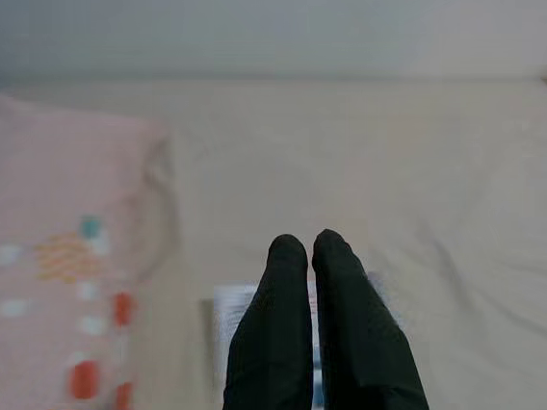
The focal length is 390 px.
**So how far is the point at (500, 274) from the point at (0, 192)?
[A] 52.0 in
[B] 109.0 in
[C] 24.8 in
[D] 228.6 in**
[C]

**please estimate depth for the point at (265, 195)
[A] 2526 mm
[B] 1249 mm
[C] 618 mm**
[C]

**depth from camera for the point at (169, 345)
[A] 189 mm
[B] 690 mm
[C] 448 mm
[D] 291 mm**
[C]

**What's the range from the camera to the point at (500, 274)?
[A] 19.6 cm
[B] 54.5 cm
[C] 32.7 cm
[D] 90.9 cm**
[B]

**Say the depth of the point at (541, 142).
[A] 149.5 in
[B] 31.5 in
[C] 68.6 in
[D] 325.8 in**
[B]

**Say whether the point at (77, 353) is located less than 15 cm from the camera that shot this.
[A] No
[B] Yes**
[A]

